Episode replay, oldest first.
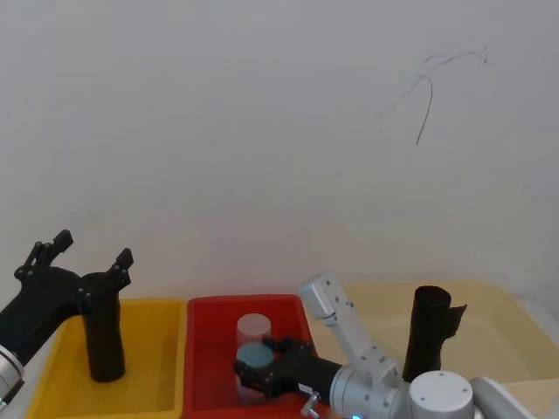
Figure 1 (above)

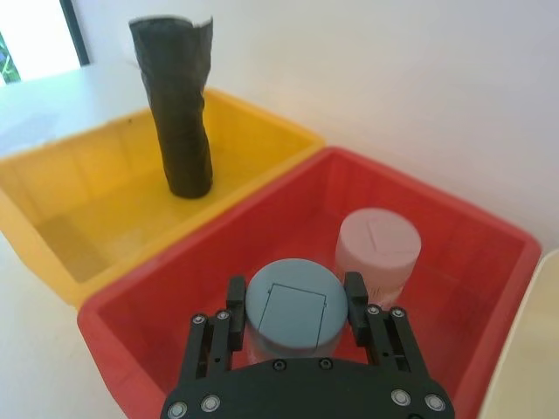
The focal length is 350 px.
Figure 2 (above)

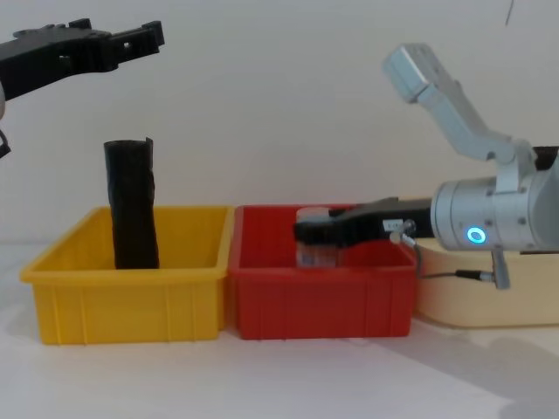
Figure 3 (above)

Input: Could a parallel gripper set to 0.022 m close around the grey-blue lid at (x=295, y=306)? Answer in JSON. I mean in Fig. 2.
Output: {"estimate": false}
